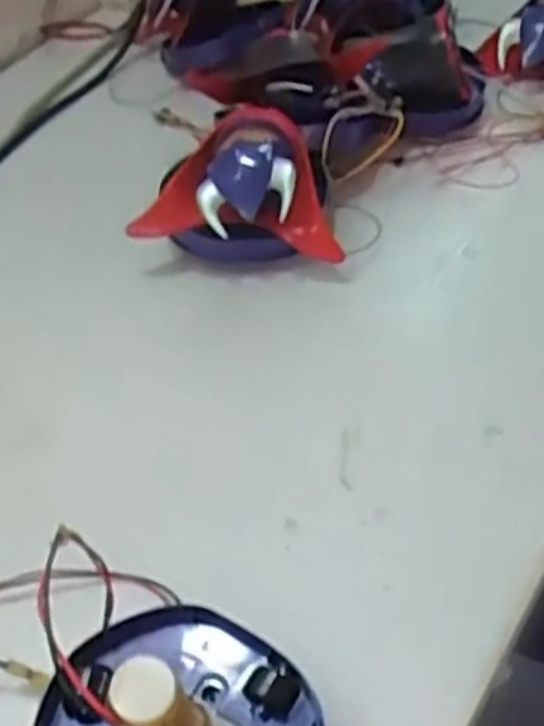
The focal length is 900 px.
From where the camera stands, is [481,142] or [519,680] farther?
[481,142]

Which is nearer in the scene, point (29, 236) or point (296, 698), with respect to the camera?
point (296, 698)

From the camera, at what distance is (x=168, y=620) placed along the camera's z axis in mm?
364

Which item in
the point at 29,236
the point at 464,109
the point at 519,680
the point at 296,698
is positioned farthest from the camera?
the point at 464,109

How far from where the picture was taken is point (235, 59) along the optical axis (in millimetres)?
731

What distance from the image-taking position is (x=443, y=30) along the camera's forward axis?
0.645 meters

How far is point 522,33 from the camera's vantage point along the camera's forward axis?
72.2cm

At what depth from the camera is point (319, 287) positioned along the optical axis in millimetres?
570

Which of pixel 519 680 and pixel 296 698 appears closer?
pixel 296 698

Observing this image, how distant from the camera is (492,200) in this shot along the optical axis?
0.596 meters

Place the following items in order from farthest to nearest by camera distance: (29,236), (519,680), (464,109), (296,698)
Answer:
(464,109) > (29,236) > (519,680) > (296,698)

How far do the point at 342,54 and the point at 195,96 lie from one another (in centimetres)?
10.8

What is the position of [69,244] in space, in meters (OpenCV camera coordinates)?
(-0.136, -0.078, 0.612)

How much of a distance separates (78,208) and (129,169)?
6.7cm

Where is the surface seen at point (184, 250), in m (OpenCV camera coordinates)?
(-0.056, -0.071, 0.583)

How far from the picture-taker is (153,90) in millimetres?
768

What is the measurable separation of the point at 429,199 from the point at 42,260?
259 millimetres

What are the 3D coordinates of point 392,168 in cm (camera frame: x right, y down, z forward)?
(8.6, -13.8, 66.0)

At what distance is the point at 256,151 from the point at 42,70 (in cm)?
35.5

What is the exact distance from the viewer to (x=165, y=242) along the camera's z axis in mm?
591

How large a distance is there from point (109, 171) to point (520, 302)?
1.027ft

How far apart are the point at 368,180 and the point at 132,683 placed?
450mm

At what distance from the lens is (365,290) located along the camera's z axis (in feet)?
1.881
